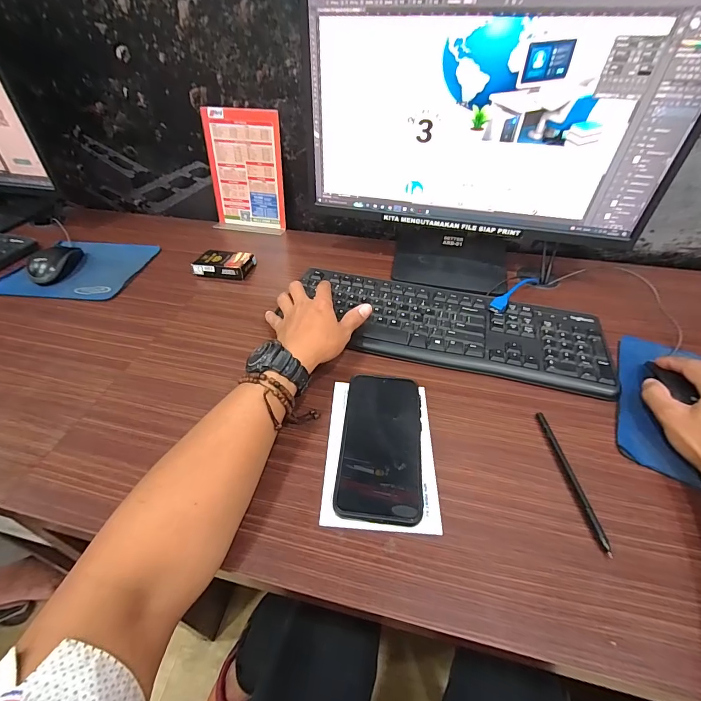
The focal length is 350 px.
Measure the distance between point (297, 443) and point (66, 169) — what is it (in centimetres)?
86.8

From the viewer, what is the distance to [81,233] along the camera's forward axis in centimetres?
69.7

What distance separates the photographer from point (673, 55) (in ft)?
1.274

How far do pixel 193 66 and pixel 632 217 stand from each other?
29.23 inches

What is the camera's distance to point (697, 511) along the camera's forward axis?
329 millimetres

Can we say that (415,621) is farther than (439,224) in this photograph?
No

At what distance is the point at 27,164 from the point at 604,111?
937 millimetres

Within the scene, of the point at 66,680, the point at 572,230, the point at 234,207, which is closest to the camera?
the point at 66,680

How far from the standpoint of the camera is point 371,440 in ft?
1.181

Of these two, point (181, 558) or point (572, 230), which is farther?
point (572, 230)

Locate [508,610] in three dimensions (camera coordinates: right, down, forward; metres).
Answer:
(0.120, 0.196, 0.277)

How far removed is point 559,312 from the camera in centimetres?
51.3

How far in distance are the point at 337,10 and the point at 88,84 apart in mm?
533

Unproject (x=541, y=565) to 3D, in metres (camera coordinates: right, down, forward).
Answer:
(0.156, 0.175, 0.299)

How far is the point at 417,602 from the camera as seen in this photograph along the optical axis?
28.1 cm

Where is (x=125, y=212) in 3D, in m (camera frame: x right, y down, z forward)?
(-0.532, -0.326, 0.810)

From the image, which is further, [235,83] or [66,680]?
[235,83]

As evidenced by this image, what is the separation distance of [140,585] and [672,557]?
412 millimetres

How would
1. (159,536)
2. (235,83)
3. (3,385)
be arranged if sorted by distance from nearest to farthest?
(159,536) < (3,385) < (235,83)

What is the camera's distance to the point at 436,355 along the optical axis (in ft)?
1.492

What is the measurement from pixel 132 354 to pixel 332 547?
1.165 feet

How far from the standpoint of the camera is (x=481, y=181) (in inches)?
20.43

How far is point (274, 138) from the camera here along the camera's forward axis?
25.15 inches
